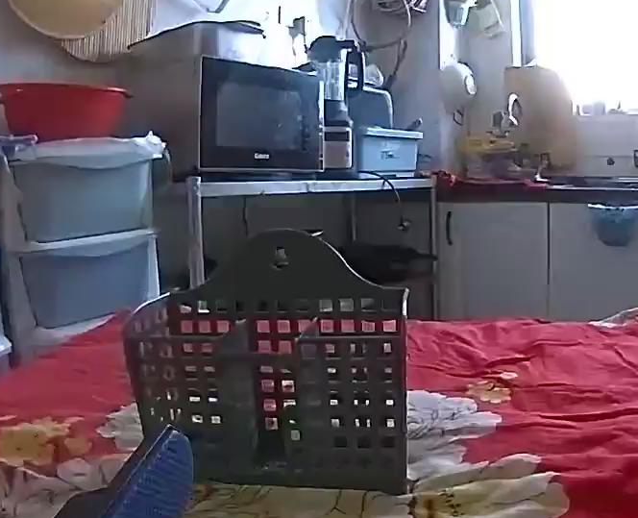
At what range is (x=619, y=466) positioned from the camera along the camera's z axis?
318 millimetres

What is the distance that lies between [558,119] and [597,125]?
0.177m

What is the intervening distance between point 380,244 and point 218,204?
77.6 cm

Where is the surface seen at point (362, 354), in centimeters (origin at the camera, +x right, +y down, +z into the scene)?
(2.5, 5.5, 33.7)

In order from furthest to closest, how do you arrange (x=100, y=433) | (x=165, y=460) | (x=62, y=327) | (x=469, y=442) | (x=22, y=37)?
1. (x=22, y=37)
2. (x=62, y=327)
3. (x=100, y=433)
4. (x=469, y=442)
5. (x=165, y=460)

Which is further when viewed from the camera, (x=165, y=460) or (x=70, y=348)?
(x=70, y=348)

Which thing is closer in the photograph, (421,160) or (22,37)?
(22,37)

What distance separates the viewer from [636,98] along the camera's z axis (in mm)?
2251

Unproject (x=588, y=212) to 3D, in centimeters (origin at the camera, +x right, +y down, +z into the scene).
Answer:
(90.6, -16.2, 184.8)

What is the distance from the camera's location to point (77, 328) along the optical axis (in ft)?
3.465

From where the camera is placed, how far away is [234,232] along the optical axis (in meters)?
1.862

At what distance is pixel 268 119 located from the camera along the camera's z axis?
1.408m

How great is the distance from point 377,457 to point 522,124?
7.555 ft

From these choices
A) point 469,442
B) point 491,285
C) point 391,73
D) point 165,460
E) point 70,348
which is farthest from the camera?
point 391,73

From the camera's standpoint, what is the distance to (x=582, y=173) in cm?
236.2

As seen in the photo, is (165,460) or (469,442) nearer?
(165,460)

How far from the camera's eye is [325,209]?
228.3cm

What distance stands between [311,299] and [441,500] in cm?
16.0

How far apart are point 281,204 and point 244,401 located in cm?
173.2

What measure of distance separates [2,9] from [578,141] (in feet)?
7.389

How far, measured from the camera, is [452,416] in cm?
44.5

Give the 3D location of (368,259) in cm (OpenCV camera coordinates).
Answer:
(17.4, 0.3, 207.5)

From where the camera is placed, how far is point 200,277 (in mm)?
1246
